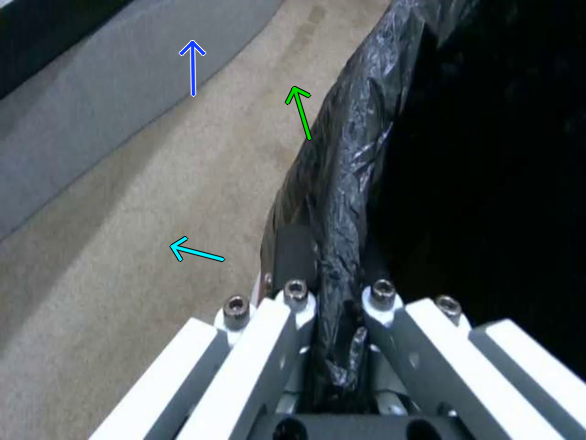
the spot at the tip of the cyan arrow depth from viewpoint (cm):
51.2
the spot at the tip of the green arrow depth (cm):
75.4
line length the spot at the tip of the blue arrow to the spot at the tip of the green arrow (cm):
25.5
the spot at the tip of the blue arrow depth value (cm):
61.8
